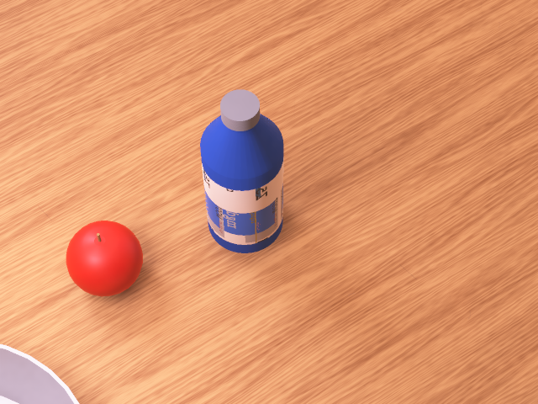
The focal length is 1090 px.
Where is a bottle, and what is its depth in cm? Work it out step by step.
Position in the image: (243, 175)
Endpoints: (203, 171), (282, 171)
Size in pixels = 282 - 203 = 79 px
Actual size ≈ 6.4 cm
Distance = focal length * actual size / size in pixels = 1090 * 6.4 / 79 = 88.3 cm
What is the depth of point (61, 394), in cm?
83.9
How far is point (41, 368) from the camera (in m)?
0.844
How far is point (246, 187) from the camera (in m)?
0.860
